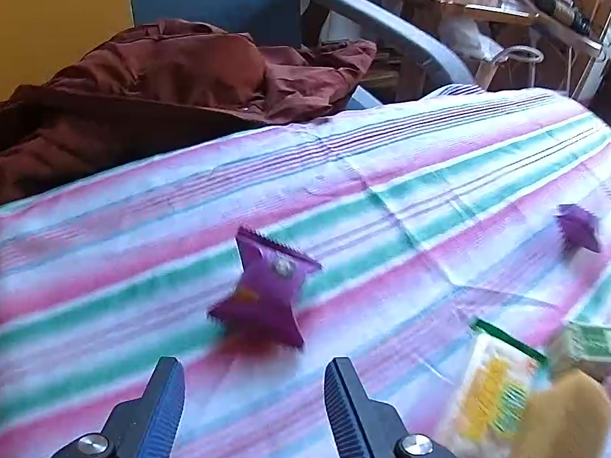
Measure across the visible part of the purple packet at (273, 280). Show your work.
True size: about 5.7 cm
Endpoints: (254, 335), (286, 245)
Apparent size = sqrt((286 - 254)^2 + (335 - 245)^2) = 96 px
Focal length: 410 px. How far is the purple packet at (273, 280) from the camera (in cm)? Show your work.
Depth = focal length * true size / apparent size = 410 * 5.7 / 96 = 24.3 cm
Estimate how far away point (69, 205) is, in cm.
29.1
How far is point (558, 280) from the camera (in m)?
0.268
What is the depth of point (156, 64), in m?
0.386
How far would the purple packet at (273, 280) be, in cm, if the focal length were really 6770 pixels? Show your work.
Depth = focal length * true size / apparent size = 6770 * 5.7 / 96 = 402.0 cm
